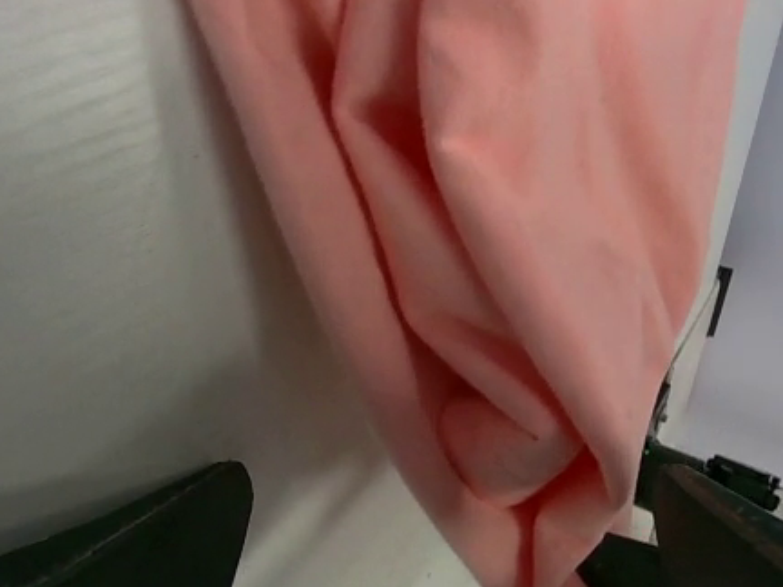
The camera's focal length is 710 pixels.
**If the jaws kept going straight ahead, would they pass within 30 mm of the pink cloth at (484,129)?**
No.

**Forward distance along the tool axis, fingertips to the pink cloth? Tell me briefly.**
Close to 30 mm.

